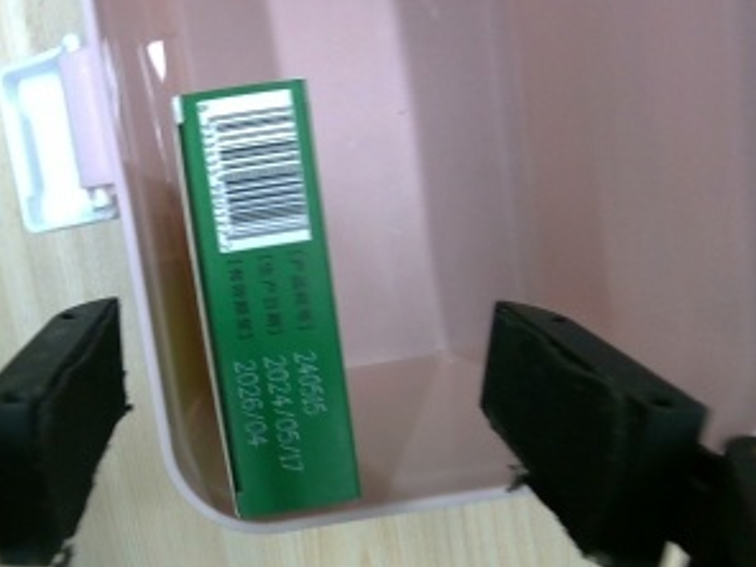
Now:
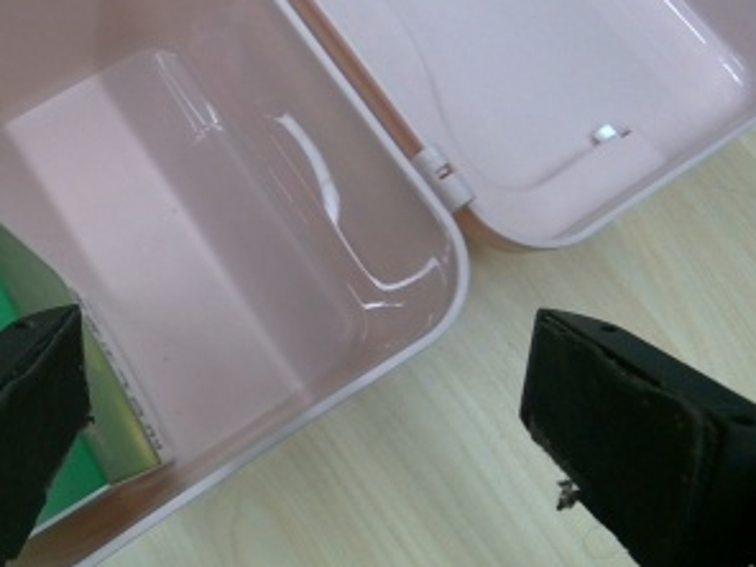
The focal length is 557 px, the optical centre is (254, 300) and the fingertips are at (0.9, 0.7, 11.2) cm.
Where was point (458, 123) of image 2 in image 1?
out of view
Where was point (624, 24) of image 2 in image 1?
out of view
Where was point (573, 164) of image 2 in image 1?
out of view
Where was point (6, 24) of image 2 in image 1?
out of view
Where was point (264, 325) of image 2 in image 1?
[436, 274]
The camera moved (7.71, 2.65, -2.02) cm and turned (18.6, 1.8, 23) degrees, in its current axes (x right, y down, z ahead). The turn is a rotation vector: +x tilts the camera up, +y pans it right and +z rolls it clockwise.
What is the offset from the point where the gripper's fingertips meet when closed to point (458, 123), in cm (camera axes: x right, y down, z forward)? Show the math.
Same point in image 1: out of view, so can't triangulate
Estimated depth ≈ 19.4 cm
Right of the camera = (x - centre x) · depth / focal length = (458 - 254) · 19.4 / 557 = 7.1 cm
Down from the camera = (y - centre y) · depth / focal length = (123 - 300) · 19.4 / 557 = -6.2 cm
From the fingertips = (right, down, depth) - fingertips = (7.1, -6.2, 19.4) - (0.9, 0.7, 11.2) = (6.2, -6.9, 8.2) cm
If I closed now, would that point be between the fingertips? no
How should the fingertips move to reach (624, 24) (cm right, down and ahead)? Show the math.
Same point in image 1: out of view, so can't triangulate
Estimated depth ≈ 21.8 cm
Right of the camera ≈ 14.6 cm
Down from the camera ≈ -10.9 cm
From the fingertips = (right, down, depth) - fingertips = (14.6, -10.9, 21.8) - (0.9, 0.7, 11.2) = (13.7, -11.6, 10.6) cm
If I closed now, would that point be between the fingertips? no
